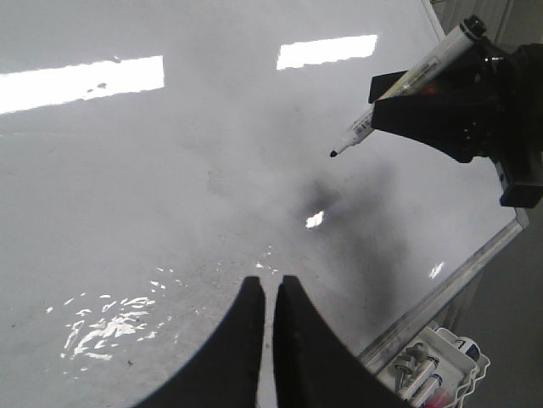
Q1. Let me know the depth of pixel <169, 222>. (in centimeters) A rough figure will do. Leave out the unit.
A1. 27

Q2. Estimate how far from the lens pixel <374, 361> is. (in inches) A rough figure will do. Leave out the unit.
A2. 13

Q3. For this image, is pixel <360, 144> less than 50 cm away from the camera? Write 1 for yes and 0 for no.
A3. 1

